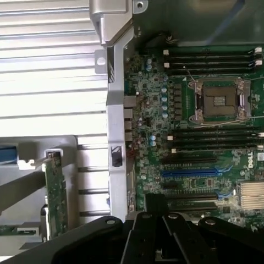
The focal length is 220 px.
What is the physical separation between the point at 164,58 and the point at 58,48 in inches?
7.24

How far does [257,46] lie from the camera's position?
13.64 inches

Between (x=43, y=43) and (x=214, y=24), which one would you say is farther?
(x=43, y=43)

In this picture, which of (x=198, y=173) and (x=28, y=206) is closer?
(x=198, y=173)

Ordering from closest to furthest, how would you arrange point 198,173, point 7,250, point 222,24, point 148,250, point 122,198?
point 148,250 → point 122,198 → point 222,24 → point 198,173 → point 7,250

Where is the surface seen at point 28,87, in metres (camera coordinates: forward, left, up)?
(0.383, 0.181, 0.079)

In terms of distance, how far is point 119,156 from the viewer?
20.7 centimetres

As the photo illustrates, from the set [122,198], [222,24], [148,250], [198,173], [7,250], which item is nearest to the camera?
[148,250]

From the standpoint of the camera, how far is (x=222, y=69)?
1.146 feet

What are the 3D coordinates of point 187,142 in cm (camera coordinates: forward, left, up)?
(35.0, -9.0, -1.7)

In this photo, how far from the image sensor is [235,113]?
34.7 centimetres

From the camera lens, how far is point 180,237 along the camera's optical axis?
3.31 inches

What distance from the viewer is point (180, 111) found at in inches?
13.66

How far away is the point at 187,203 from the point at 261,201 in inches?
4.70

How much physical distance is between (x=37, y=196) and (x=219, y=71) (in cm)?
37.3

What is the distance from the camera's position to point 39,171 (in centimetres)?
37.8

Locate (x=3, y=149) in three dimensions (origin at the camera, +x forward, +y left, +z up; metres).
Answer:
(0.314, 0.185, -0.025)

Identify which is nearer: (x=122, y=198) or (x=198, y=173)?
(x=122, y=198)

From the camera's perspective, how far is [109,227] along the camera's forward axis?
0.10 meters

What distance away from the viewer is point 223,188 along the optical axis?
0.35 metres

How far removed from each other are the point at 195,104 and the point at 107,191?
0.691 ft

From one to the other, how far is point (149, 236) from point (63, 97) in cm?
33.7

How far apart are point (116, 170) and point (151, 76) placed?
20.0 cm
